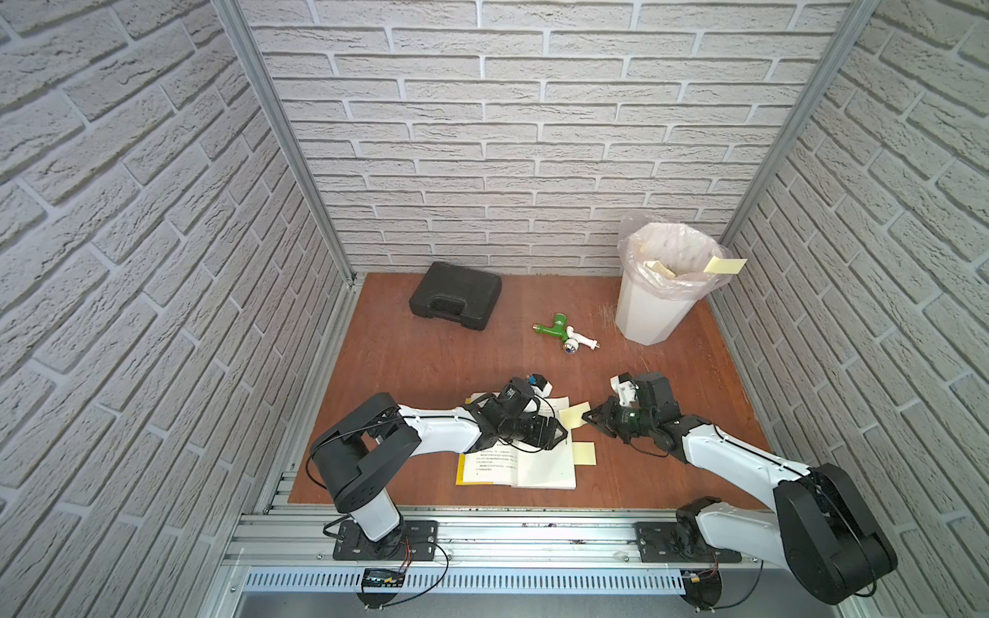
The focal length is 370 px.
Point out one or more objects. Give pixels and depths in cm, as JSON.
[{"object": "aluminium frame rail", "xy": [471, 539], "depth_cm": 76.8}, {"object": "pink plastic bin liner", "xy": [658, 267], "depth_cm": 84.3}, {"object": "green white toy faucet", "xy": [572, 339], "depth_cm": 104.4}, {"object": "white trash bin", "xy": [649, 319], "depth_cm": 95.5}, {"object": "black plastic tool case", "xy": [468, 296], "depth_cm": 108.9}]
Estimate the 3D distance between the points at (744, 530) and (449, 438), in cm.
45.8
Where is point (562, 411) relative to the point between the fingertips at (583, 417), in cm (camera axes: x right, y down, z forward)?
-4.5, -0.7, 2.8
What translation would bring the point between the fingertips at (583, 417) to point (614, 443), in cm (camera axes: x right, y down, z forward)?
7.7, 6.6, 1.6
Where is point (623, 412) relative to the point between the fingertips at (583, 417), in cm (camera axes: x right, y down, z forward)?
6.3, -3.6, -9.5
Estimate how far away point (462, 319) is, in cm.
106.4
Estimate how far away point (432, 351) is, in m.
1.050
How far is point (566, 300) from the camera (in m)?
1.171
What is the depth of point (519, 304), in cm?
115.7
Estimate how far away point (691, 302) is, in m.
0.886
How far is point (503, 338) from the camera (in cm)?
108.4
